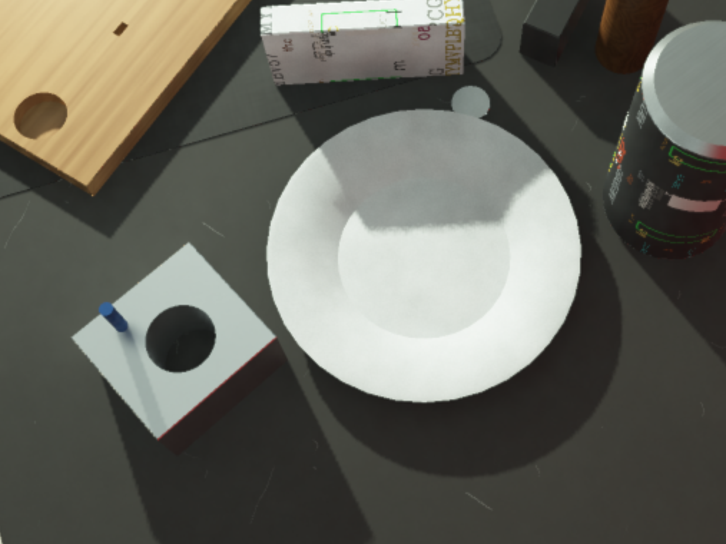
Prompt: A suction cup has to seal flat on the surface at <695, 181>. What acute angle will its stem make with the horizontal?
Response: 0°.

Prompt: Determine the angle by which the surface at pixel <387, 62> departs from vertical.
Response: 0°.

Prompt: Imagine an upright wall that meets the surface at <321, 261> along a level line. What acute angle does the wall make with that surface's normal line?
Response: 27°.

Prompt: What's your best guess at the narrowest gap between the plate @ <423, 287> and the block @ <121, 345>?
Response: 0.8 centimetres.

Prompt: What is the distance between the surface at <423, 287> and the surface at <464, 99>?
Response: 11.0 centimetres.

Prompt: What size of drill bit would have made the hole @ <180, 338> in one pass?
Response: 3.2 centimetres.

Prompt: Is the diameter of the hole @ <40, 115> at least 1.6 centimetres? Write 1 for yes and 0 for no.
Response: 1

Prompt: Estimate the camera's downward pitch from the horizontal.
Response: 70°.

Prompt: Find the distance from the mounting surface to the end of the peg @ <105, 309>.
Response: 2.5 centimetres.

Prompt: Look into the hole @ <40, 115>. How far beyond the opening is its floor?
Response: 1.0 centimetres.

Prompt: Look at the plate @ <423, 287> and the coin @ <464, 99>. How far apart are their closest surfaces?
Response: 1.4 centimetres.

